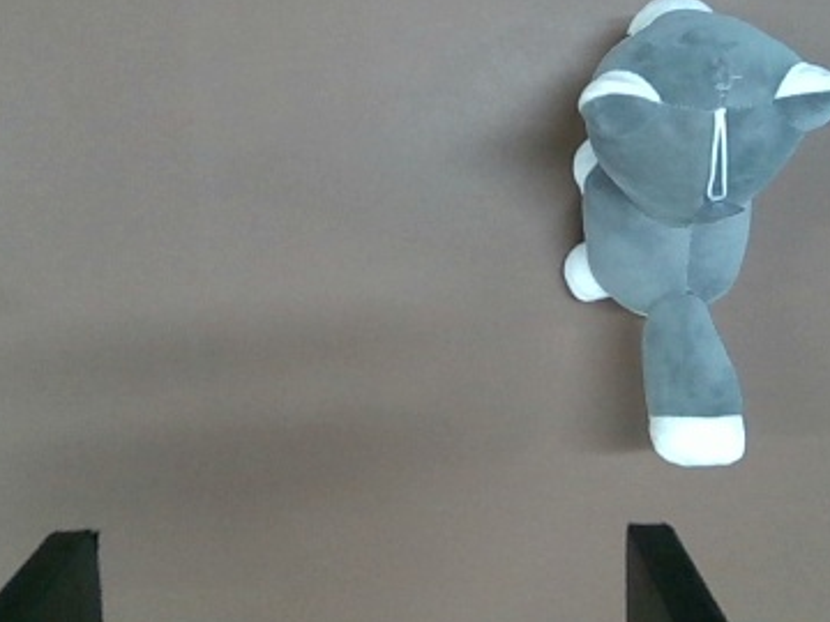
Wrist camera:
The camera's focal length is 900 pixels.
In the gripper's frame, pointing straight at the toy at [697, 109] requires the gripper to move up.
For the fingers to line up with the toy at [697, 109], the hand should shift 15.2cm to the right.
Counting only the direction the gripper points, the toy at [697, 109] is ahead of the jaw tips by 29.8cm.
